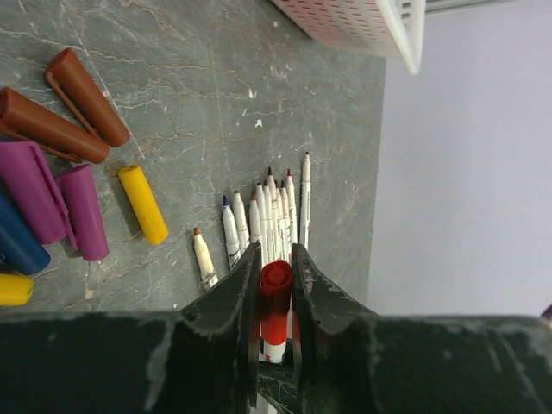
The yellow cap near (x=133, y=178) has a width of 11 mm.
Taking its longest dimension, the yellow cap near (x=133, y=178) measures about 42 mm.
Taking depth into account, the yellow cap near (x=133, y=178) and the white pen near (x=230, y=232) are 93 mm apart.
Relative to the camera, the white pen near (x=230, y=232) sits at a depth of 241 mm.
